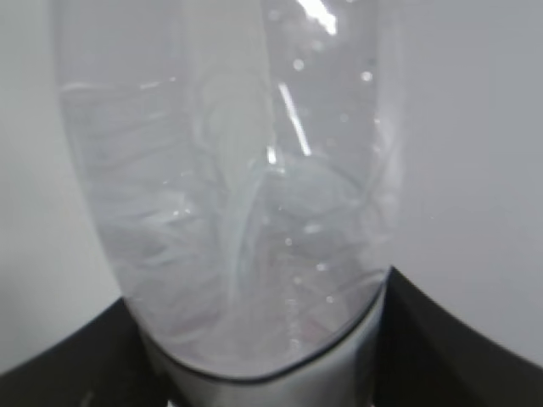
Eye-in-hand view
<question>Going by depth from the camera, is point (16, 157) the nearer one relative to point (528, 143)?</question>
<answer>Yes.</answer>
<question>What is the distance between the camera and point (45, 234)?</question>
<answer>0.244 metres.</answer>
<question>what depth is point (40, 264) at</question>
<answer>0.237 metres.</answer>
